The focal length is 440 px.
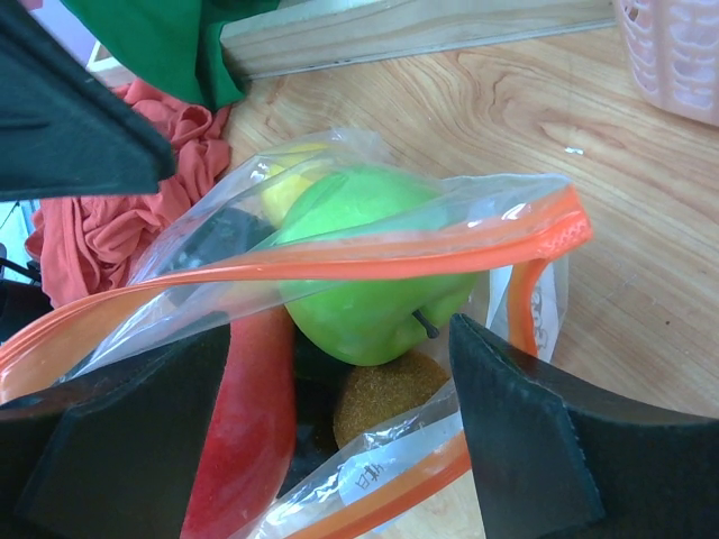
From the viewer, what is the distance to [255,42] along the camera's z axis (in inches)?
14.14

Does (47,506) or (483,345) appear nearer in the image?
(47,506)

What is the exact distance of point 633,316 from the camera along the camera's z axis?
0.199 m

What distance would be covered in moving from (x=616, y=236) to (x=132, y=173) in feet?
0.697

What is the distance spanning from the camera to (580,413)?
6.6 centimetres

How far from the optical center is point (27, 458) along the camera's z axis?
0.059 meters

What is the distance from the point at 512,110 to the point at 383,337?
173 millimetres

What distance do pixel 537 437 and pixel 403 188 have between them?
0.367ft

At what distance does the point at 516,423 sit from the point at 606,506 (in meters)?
0.027

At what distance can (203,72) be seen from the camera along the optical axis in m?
0.385

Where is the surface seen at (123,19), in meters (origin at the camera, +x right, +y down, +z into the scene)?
(-0.171, -0.181, 0.316)

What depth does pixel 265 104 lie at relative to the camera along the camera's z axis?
0.396 metres

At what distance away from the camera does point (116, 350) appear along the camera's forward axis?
0.117m

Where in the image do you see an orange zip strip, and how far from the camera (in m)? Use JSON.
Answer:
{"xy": [371, 264], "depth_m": 0.114}

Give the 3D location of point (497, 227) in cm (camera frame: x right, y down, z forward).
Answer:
(3.9, -1.1, 12.2)

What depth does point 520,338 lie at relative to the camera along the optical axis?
0.138 meters

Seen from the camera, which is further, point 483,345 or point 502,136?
point 502,136

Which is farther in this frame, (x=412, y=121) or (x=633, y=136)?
(x=412, y=121)
